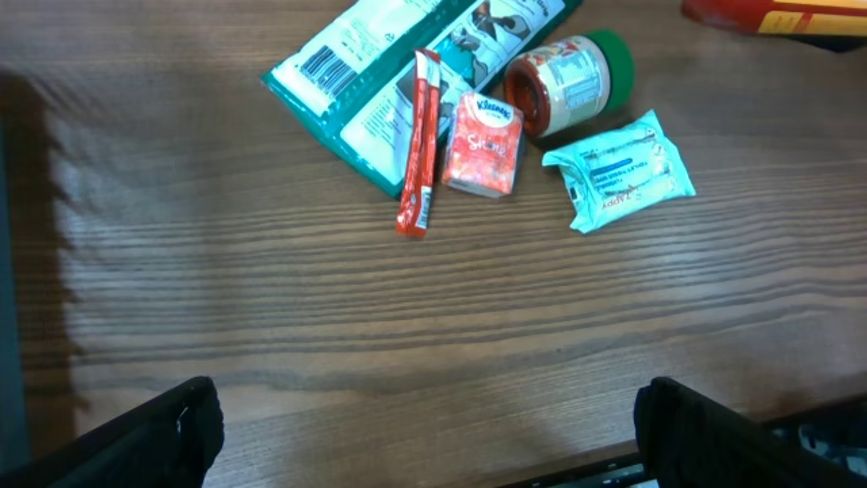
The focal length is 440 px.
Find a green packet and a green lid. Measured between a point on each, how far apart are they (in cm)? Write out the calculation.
Green packet: at (342, 82), depth ≈ 34.5 cm
Green lid: at (606, 39), depth ≈ 34.1 cm
Gap in the image plane ≈ 20.9 cm
Depth gap = 34.5 − 34.1 = 0.4 cm
Total distance = √(gap in the image plane² + depth gap²) = √(20.9² + 0.4²) = 20.9 cm
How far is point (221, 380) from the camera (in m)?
0.315
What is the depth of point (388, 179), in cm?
34.4
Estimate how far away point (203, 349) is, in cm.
31.5
